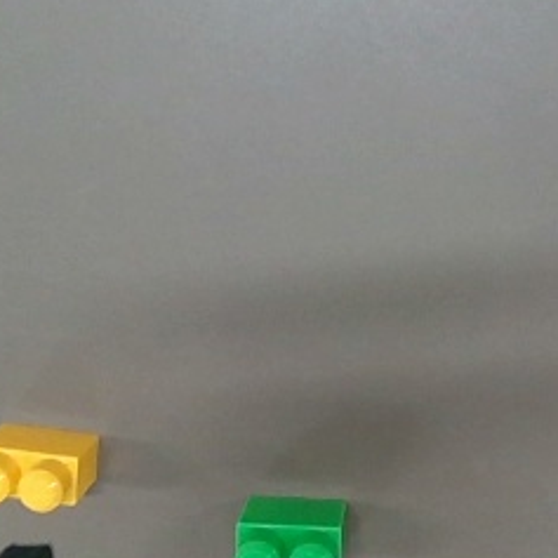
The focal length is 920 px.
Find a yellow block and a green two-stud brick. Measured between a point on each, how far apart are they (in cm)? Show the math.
Yellow block: pixel (41, 467), depth ≈ 53.3 cm
Green two-stud brick: pixel (288, 533), depth ≈ 53.9 cm
Gap in the image plane ≈ 15.0 cm
Depth gap = 53.9 − 53.3 = 0.6 cm
Straight-line distance = √(gap in the image plane² + depth gap²) = √(15.0² + 0.6²) = 15.0 cm
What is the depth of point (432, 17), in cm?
52.8
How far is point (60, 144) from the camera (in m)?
0.55
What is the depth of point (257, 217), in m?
0.55
